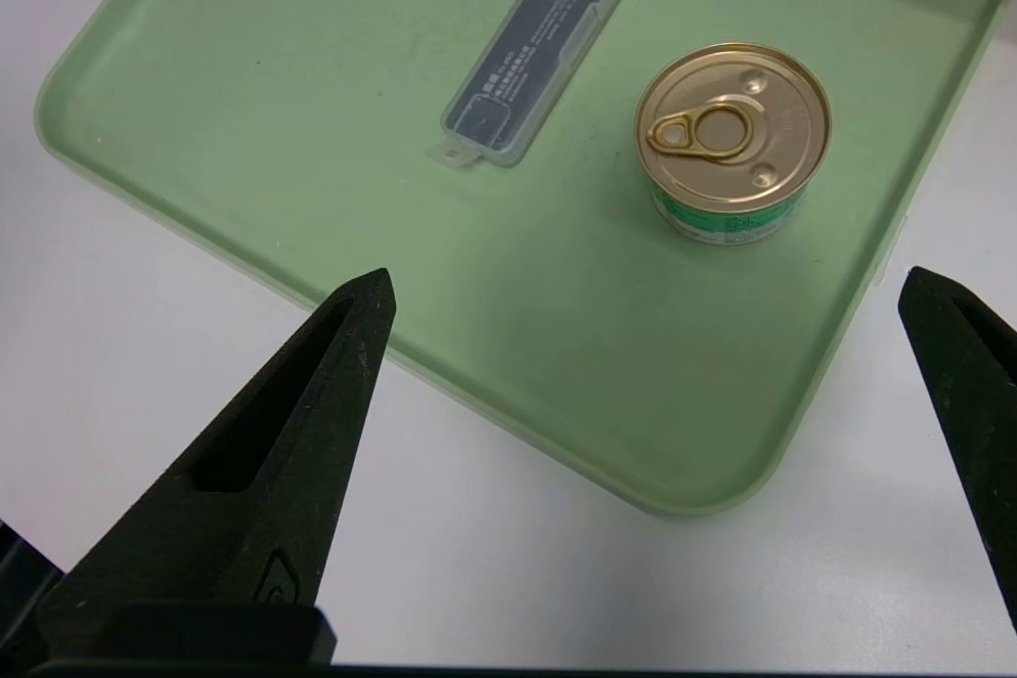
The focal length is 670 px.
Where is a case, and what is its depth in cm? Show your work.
Position in the image: (540, 49)
Edge pixels: (504, 27), (574, 70)
Span in pixels = √((574 − 504)² + (70 − 27)²) = 82 px
Real span ≈ 3.5 cm
Distance from the camera = focal length × real span ÷ span in pixels = 670 × 3.5 ÷ 82 = 28.6 cm
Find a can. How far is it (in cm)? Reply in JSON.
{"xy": [732, 140], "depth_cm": 22.9}
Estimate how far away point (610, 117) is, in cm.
27.7
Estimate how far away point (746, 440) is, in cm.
23.6
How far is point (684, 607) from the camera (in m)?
0.226
